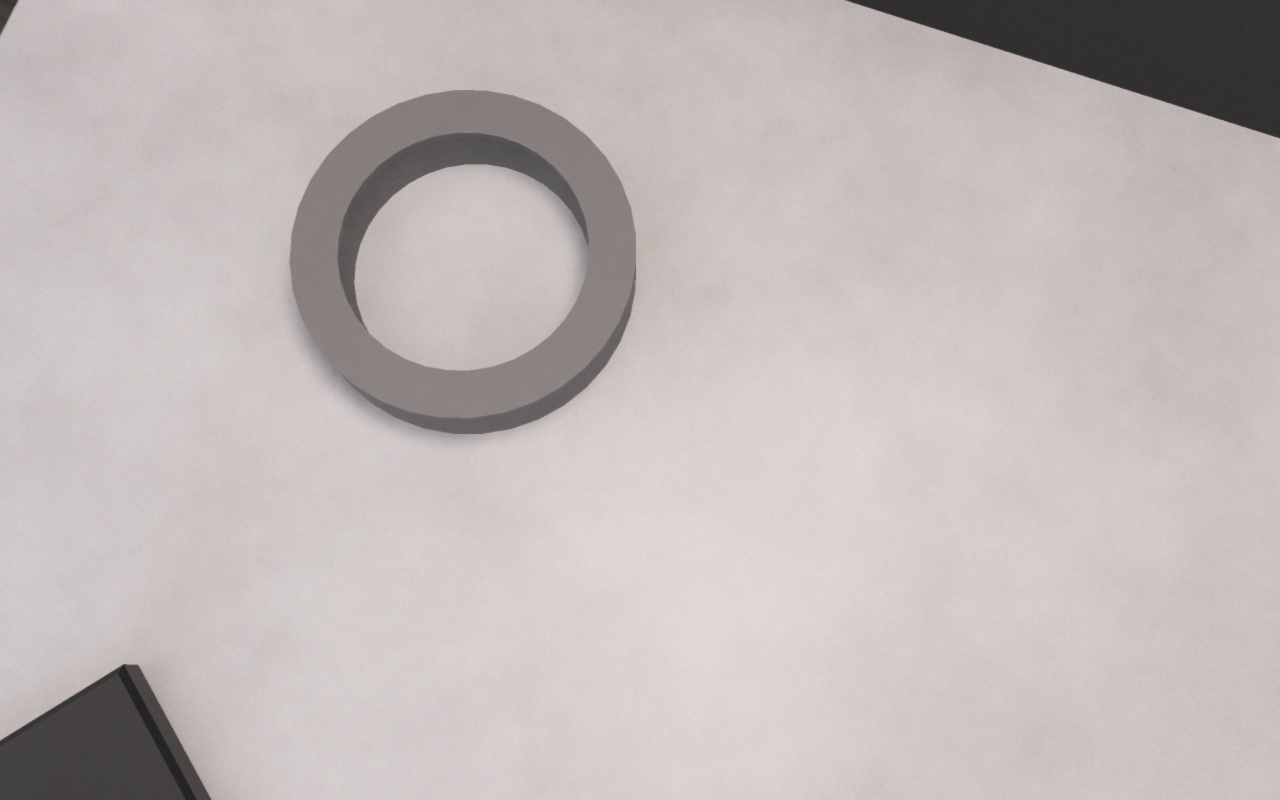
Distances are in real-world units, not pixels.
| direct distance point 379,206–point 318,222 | 29 millimeters |
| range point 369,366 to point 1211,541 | 262 millimeters |
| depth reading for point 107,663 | 372 millimeters |
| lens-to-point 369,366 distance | 368 millimeters |
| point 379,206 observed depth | 403 millimeters |
